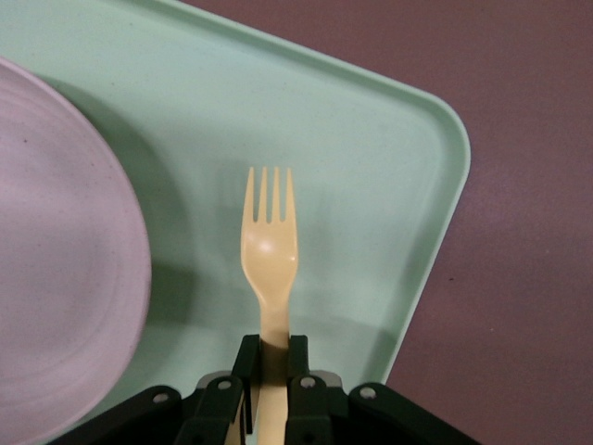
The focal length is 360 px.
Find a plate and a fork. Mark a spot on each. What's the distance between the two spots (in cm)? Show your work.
Plate: at (75, 255), depth ~ 19.0 cm
Fork: at (269, 241), depth ~ 16.2 cm
Gap across the image ~ 10.6 cm
Depth gap = 19.0 - 16.2 = 2.8 cm
Distance = sqrt(gap across the image**2 + depth gap**2) = sqrt(10.6**2 + 2.8**2) = 11.0 cm
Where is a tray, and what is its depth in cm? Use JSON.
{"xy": [196, 96], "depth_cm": 18.2}
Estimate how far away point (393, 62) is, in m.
0.185
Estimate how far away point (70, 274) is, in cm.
19.1
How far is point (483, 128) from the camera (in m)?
0.193
